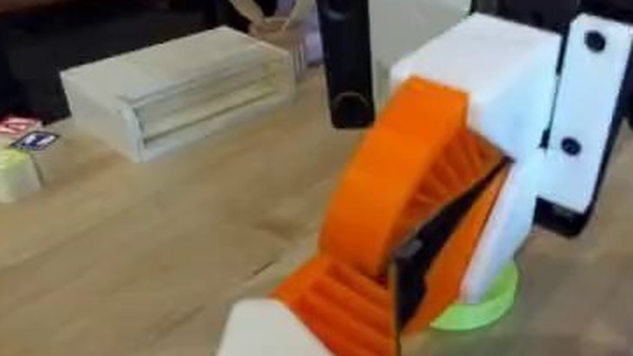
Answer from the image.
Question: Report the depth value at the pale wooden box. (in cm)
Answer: 59.1

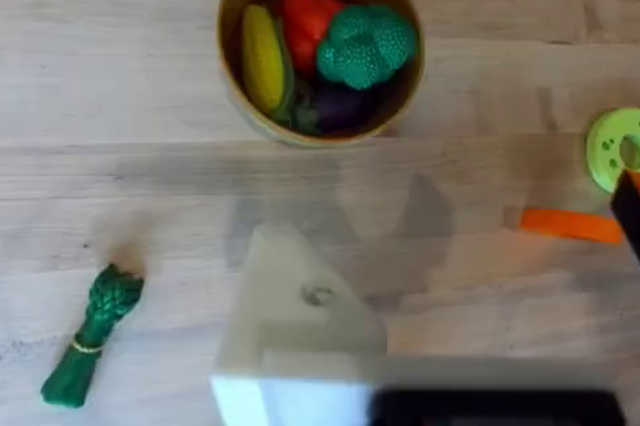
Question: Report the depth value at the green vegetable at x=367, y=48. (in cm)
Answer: 34.2

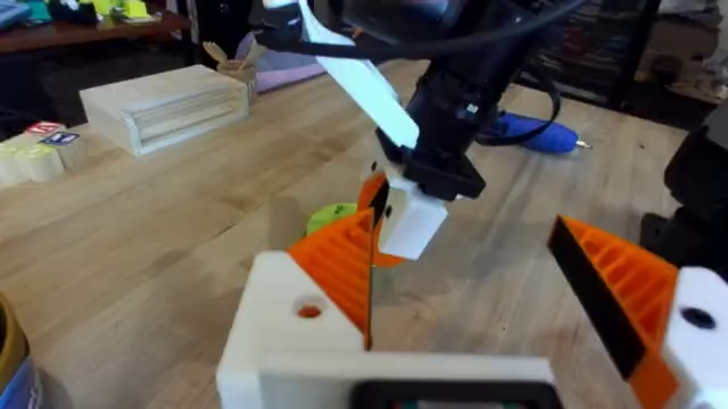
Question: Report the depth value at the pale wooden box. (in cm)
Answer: 54.6

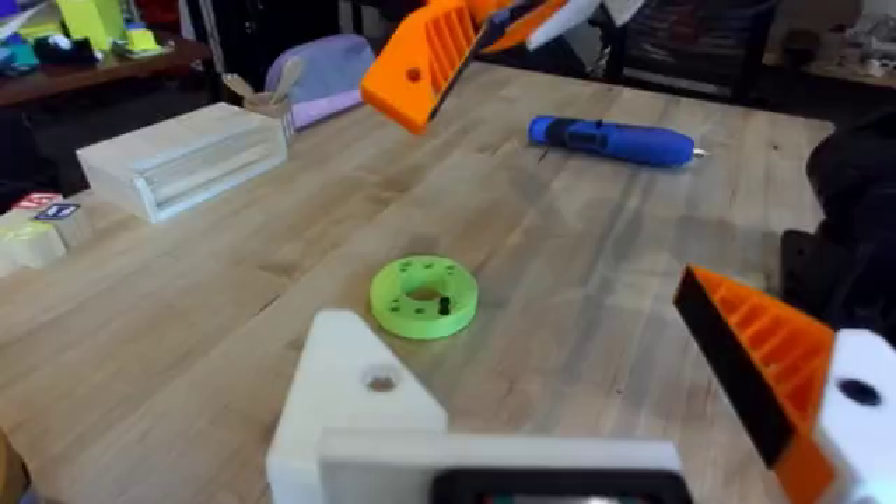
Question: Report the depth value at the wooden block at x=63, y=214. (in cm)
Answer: 49.3

